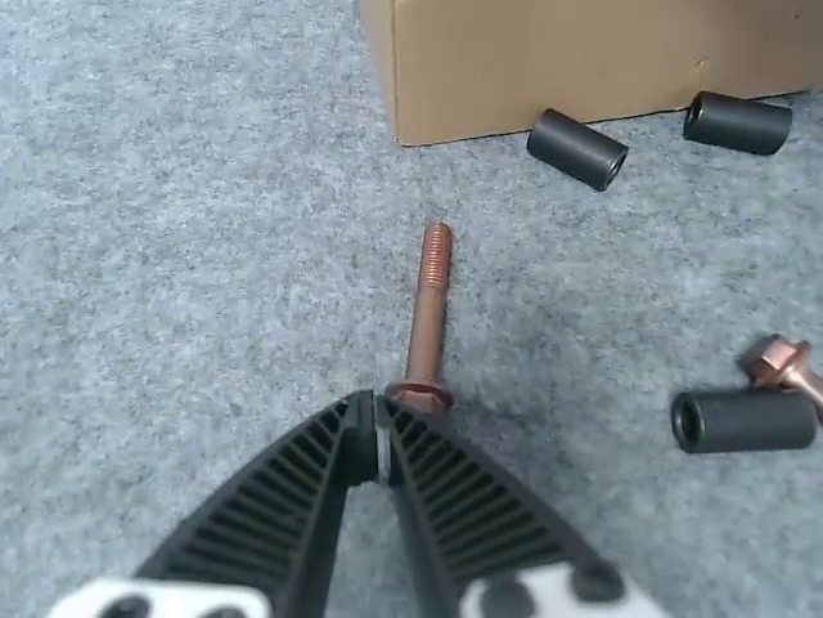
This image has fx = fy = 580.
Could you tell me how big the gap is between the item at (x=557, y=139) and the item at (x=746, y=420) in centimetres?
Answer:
about 8.3 cm
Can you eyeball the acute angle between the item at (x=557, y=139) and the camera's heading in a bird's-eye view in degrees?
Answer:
about 54°
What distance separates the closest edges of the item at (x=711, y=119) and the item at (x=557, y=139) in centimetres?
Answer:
about 3.7 cm
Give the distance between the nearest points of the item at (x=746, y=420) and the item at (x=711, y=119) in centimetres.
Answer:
about 10.7 cm
